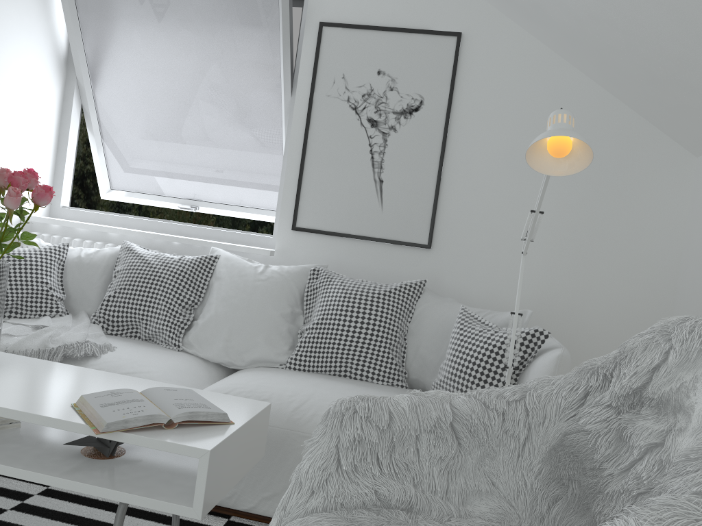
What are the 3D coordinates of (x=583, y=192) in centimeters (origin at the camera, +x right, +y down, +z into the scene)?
(111, -33, 289)

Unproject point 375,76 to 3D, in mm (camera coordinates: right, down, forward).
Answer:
(122, -938, 3054)

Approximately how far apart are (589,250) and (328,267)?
1.27 metres

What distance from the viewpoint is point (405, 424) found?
1312 mm

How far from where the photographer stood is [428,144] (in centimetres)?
301

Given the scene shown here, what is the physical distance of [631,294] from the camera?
2861mm

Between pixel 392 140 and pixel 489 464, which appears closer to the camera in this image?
pixel 489 464

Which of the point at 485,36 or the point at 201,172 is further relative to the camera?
the point at 201,172

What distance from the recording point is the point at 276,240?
3.16 m

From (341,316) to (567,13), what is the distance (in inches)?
61.0

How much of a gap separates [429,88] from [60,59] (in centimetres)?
211

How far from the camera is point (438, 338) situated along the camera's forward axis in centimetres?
251

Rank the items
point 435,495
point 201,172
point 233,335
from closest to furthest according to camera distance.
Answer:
point 435,495
point 233,335
point 201,172

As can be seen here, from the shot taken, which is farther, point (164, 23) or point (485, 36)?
point (164, 23)

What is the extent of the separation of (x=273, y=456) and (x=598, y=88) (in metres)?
2.22

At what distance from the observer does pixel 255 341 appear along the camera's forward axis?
8.37 feet

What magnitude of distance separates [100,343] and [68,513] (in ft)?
2.19

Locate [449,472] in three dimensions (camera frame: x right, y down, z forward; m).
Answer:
(0.21, 0.45, 1.32)

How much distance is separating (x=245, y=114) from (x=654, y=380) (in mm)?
2740

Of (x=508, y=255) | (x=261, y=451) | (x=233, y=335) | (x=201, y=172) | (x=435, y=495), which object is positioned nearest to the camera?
(x=435, y=495)

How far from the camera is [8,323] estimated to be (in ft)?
8.28

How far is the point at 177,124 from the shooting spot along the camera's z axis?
3.55 meters

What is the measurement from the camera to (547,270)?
2927 millimetres
